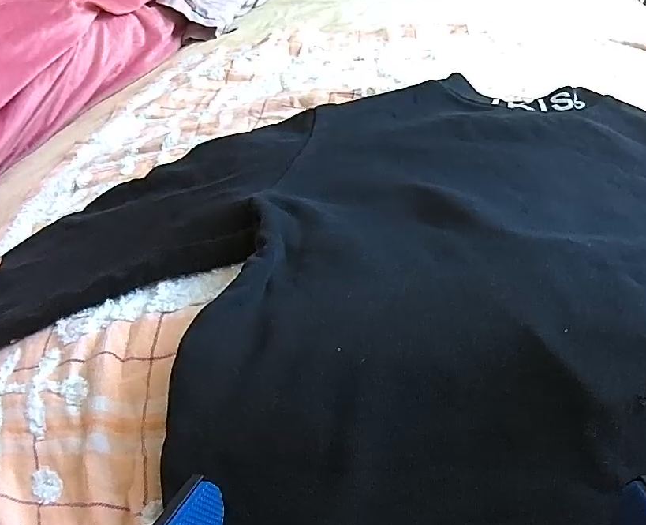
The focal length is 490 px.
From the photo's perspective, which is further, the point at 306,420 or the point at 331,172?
the point at 331,172

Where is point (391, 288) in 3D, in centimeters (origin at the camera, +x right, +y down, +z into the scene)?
(3.1, 1.2, 21.8)

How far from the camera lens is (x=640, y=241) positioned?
23.2cm

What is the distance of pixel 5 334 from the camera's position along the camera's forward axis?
253 millimetres

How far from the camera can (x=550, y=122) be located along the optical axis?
13.64 inches

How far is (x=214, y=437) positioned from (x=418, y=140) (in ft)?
0.82

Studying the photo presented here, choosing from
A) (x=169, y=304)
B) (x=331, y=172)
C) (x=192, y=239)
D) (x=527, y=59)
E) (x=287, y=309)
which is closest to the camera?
(x=287, y=309)

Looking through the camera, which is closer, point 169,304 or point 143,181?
point 169,304

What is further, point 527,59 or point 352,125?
point 527,59

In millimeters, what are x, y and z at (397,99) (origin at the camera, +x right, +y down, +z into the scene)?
(56, -137, 387)

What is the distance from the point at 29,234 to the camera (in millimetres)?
366

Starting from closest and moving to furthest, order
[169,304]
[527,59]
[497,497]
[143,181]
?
[497,497] → [169,304] → [143,181] → [527,59]

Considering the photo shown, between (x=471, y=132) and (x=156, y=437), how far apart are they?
291 mm

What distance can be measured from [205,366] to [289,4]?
1031 mm

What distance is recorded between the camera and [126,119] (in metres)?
0.51

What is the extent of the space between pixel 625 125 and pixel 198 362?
38.0cm

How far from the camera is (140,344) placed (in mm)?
234

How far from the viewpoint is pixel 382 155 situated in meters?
0.33

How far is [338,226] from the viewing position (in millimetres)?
262

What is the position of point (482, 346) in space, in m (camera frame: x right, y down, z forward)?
(0.063, 0.033, 0.183)

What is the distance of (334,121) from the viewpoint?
369 mm

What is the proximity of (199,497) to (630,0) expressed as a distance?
1.45 metres

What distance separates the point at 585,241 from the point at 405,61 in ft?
1.22
